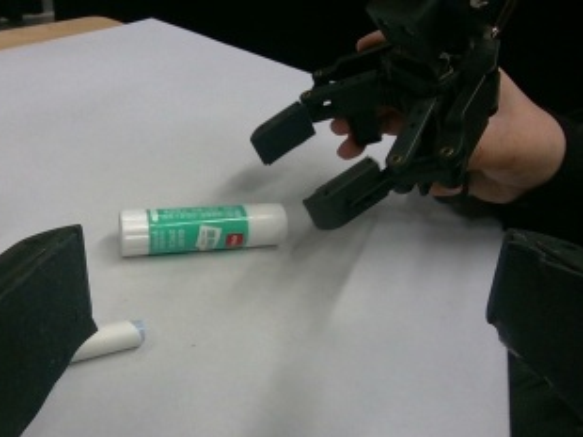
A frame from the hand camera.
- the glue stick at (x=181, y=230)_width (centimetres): 2.4
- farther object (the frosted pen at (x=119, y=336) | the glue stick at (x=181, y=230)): glue stick
